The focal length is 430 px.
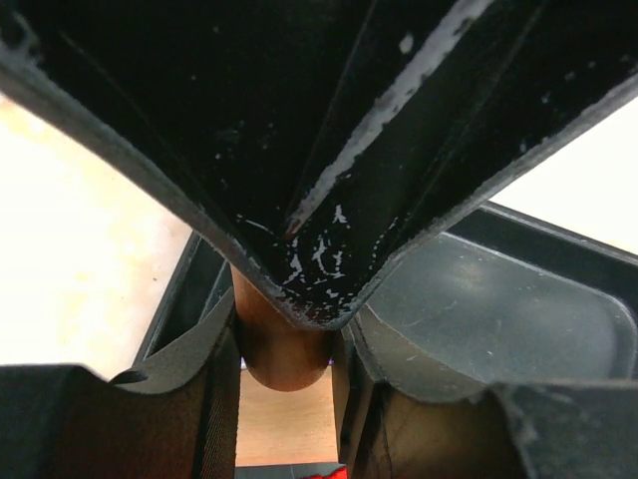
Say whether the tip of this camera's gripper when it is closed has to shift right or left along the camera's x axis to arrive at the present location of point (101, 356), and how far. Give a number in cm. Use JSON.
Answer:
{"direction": "left", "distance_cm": 10.0}

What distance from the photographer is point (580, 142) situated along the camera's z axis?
24.8 centimetres

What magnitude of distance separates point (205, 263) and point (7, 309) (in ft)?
0.35

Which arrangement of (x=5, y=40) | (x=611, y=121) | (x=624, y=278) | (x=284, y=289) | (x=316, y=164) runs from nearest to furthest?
(x=5, y=40) → (x=316, y=164) → (x=284, y=289) → (x=624, y=278) → (x=611, y=121)

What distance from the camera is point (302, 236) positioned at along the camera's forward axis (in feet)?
0.23

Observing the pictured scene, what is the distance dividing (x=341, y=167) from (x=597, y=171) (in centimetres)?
24.2

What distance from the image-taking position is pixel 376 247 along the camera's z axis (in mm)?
77

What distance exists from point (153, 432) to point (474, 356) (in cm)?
19.8

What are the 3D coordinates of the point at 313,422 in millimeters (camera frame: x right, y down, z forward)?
(-3, 76, 179)

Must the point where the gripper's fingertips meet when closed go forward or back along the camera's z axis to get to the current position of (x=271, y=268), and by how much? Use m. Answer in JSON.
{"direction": "back", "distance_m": 0.074}

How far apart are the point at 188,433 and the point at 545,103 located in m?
0.06

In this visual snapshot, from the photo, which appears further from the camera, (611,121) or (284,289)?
(611,121)

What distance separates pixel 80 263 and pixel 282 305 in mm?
177

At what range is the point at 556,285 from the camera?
0.23 metres

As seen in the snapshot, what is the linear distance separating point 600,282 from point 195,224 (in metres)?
0.23

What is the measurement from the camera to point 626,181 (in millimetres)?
245

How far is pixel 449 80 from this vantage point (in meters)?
0.06

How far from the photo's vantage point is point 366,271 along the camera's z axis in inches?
3.22

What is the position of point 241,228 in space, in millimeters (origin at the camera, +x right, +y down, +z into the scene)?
(-12, -2, 66)

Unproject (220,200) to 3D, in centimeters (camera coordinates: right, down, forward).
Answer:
(-1.4, -0.6, 6.1)

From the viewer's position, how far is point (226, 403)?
0.10 metres

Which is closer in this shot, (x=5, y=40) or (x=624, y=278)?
(x=5, y=40)

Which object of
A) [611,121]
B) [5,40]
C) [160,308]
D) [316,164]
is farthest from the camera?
[611,121]

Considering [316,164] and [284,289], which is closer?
[316,164]

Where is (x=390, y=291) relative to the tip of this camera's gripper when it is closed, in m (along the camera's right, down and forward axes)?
(0.045, 0.007, 0.074)

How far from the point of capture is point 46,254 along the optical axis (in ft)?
0.71

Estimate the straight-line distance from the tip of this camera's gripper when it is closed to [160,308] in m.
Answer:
0.08
